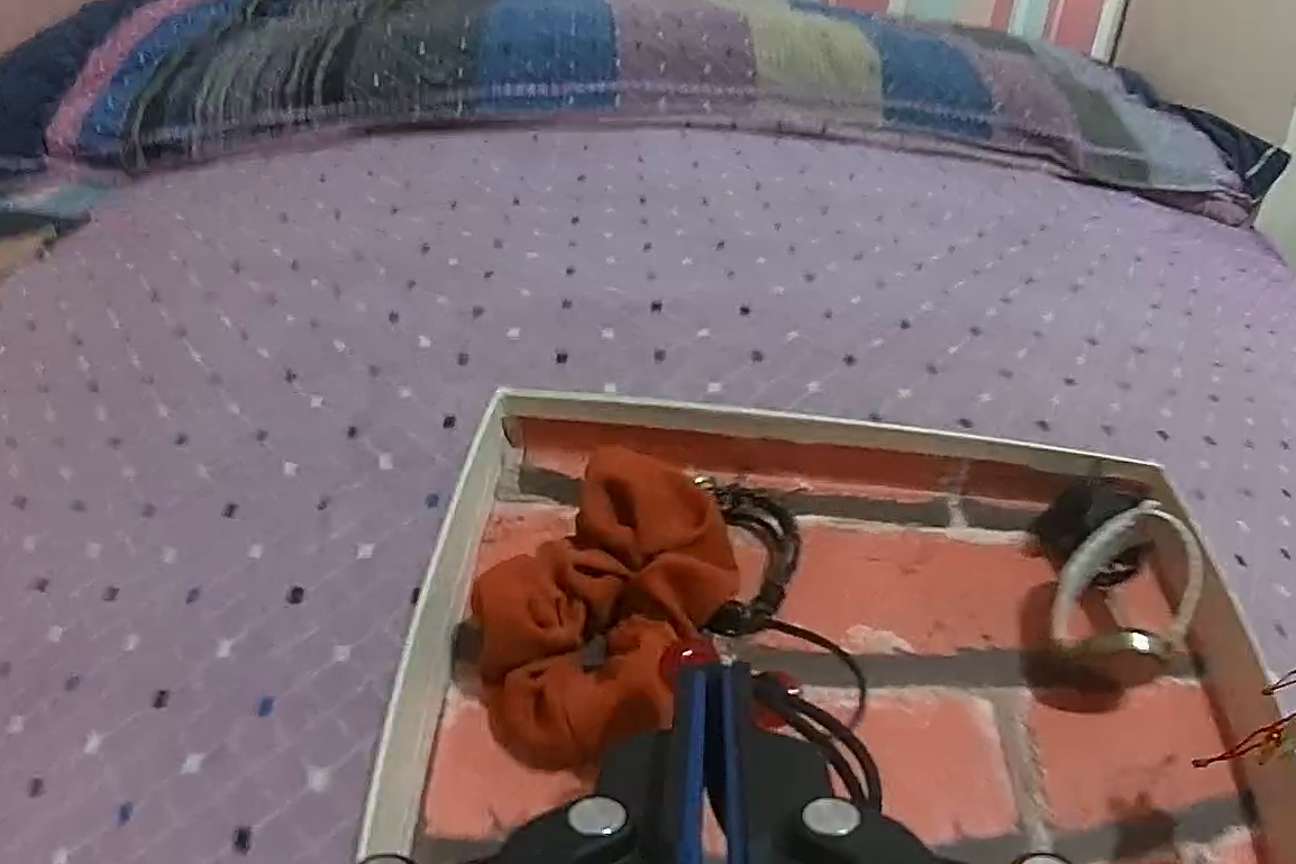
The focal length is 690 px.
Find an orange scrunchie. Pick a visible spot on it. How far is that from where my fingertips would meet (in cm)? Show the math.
Where the fingertips would meet: at (706, 681), depth ≈ 13.1 cm
Orange scrunchie: at (647, 561), depth ≈ 22.5 cm
Ahead = object depth - fingertip depth = 22.5 - 13.1 = 9.4 cm
Right of the fingertips ≈ -1.9 cm
Down from the fingertips ≈ -1.5 cm
Straight-line distance = √(ahead² + right² + down²) = √(9.4² + (-1.9)² + (-1.5)²) = 9.7 cm
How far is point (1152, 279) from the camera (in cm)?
58.7
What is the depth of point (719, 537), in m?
0.237
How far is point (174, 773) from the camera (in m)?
0.176
